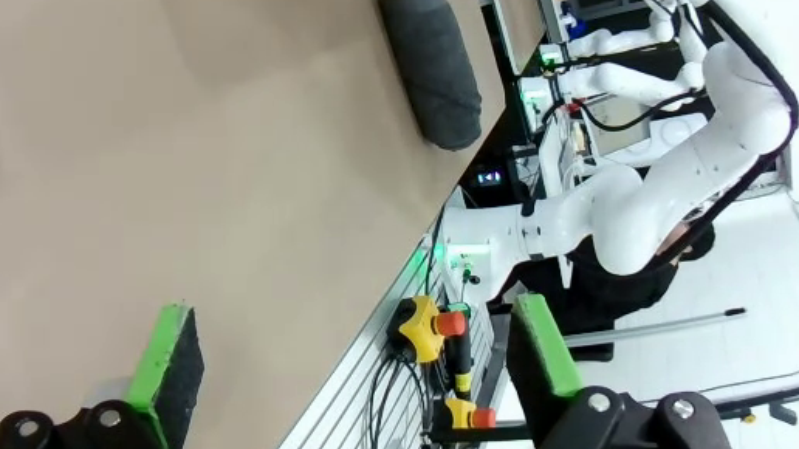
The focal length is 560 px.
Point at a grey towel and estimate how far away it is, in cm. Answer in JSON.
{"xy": [432, 58], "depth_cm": 62.3}
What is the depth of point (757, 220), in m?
3.23
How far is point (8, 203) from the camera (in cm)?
22.3
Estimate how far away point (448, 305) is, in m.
0.98
